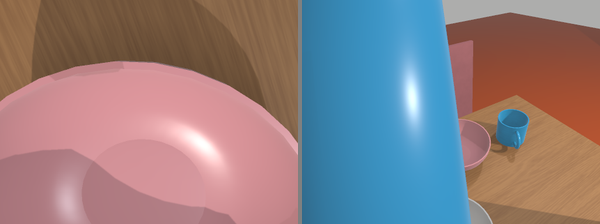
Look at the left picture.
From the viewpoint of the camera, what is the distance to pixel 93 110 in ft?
0.782

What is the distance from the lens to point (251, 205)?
0.247 meters

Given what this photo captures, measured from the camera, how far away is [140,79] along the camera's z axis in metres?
0.213

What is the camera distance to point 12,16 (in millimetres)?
242

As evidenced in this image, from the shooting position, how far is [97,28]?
240 mm

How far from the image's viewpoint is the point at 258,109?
17.9cm

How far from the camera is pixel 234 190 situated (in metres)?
0.252

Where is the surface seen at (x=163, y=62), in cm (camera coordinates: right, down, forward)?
(0.8, -2.8, 24.3)

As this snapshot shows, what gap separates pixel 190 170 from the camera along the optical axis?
256 millimetres

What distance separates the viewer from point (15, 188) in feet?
0.808

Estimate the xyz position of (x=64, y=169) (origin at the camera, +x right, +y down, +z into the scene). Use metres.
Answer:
(-0.050, 0.034, 0.258)
